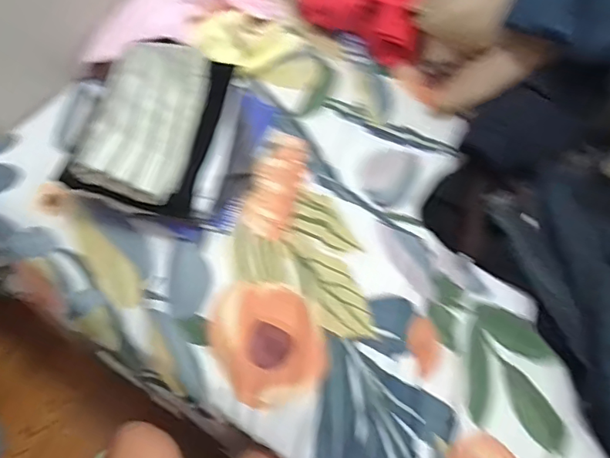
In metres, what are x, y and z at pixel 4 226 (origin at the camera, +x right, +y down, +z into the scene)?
(-0.432, -0.004, 0.678)

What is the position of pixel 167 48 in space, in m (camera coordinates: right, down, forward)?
(-0.189, -0.246, 0.677)

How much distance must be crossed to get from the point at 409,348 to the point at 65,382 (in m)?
0.774

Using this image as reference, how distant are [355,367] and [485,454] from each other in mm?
168

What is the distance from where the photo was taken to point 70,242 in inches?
26.47

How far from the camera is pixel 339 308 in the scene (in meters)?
0.662

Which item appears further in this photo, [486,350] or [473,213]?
[473,213]

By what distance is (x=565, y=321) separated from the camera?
0.681 metres

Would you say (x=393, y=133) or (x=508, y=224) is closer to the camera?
(x=508, y=224)

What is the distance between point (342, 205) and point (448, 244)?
0.522 ft

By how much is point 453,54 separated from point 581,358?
1.843 feet

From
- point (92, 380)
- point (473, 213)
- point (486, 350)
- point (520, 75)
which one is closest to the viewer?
point (486, 350)

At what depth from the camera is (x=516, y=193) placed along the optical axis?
797 mm

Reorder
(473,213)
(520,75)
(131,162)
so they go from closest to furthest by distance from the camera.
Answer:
(131,162) → (473,213) → (520,75)

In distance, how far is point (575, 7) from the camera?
734mm

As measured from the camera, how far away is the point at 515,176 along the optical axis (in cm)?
80.4

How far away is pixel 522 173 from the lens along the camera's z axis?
2.619ft

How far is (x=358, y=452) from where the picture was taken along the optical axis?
0.594 metres

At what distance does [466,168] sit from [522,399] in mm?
337

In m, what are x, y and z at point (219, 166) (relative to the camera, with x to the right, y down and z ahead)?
(-0.117, -0.084, 0.671)

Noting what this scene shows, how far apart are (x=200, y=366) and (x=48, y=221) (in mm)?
300

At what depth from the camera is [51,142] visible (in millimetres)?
728
